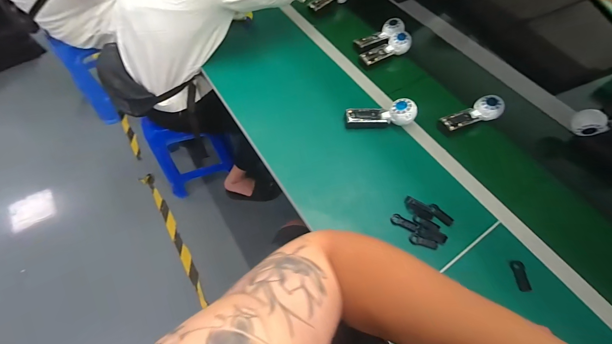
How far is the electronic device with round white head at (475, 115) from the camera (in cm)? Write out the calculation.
Edges: (438, 124), (505, 103)
Real size ≈ 17.8 cm
Size in the image = √((505 - 438)² + (124 - 103)²) = 70 px
Focal length ≈ 260 px
Distance from the camera = focal length · real size / size in the image = 260 · 17.8 / 70 = 66.1 cm
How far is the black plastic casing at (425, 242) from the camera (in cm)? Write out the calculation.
Edges: (409, 237), (437, 247)
Real size ≈ 6.1 cm
Size in the image = √((437 - 409)² + (247 - 237)²) = 30 px
Distance from the camera = focal length · real size / size in the image = 260 · 6.1 / 30 = 52.9 cm
